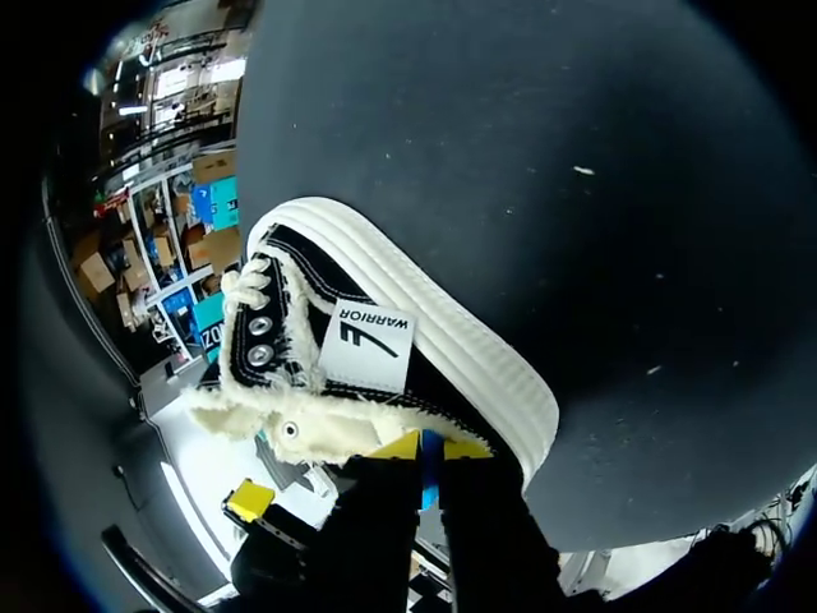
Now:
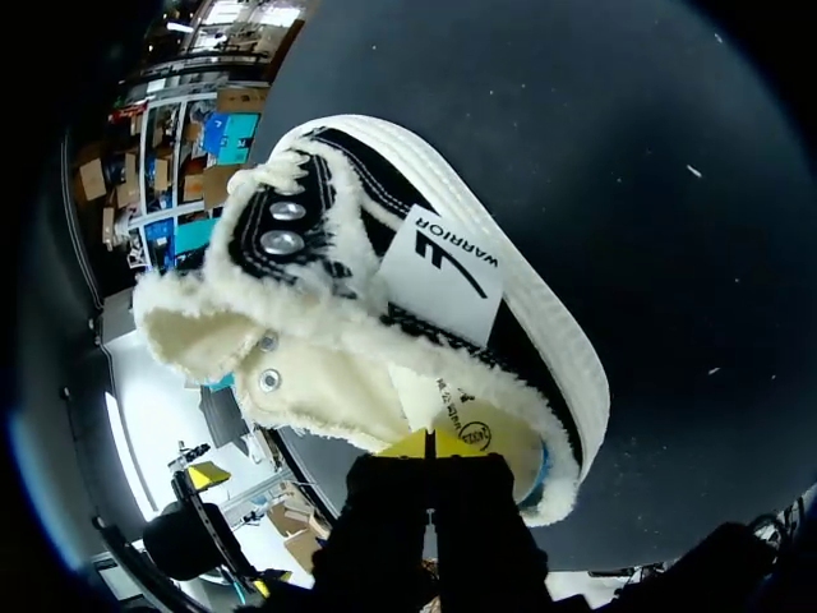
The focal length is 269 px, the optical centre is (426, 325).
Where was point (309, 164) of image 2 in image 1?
[270, 268]
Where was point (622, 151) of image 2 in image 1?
[504, 174]
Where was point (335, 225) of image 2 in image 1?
[290, 331]
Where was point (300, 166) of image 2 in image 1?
[264, 273]
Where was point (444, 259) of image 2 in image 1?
[362, 338]
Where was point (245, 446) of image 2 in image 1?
[309, 483]
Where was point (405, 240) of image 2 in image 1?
[333, 331]
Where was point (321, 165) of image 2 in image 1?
[278, 269]
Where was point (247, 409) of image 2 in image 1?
[279, 453]
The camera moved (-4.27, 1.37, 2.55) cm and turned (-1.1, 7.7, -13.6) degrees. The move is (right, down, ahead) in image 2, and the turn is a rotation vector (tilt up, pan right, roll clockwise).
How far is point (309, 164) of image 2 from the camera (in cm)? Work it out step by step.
In image 1: (270, 268)
Lens distortion: too large to triangulate
Estimated depth ≈ 9.0 cm
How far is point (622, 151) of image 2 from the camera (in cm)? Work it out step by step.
In image 1: (504, 174)
Lens distortion: too large to triangulate
Estimated depth ≈ 6.4 cm
